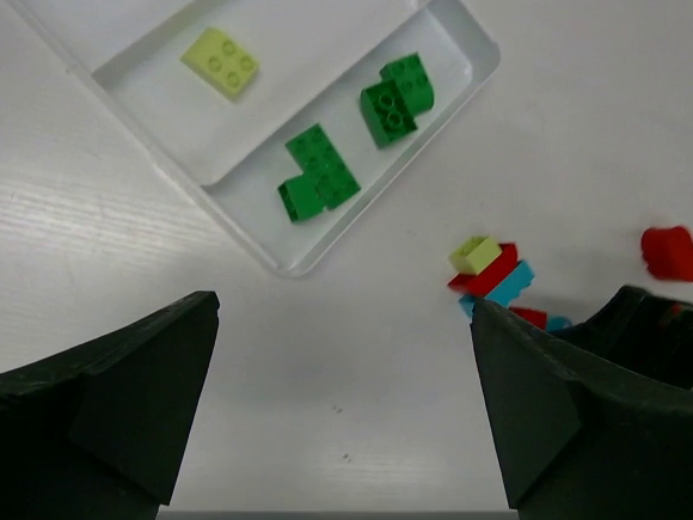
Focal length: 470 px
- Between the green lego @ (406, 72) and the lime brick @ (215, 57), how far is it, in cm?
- 15.2 cm
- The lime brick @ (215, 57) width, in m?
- 0.045 m
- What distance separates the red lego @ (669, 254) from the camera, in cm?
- 47.7 cm
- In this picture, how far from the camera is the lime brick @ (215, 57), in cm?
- 33.4 cm
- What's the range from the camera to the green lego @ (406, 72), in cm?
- 38.7 cm
